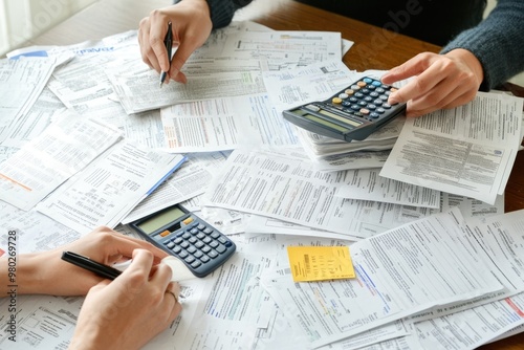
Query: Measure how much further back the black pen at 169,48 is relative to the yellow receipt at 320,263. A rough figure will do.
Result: 1 foot
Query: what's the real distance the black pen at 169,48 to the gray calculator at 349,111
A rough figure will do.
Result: 1 foot
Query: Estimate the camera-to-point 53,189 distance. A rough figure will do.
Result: 4 feet
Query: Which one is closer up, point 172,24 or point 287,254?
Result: Point 287,254
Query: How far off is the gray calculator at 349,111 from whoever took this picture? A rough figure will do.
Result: 4 feet
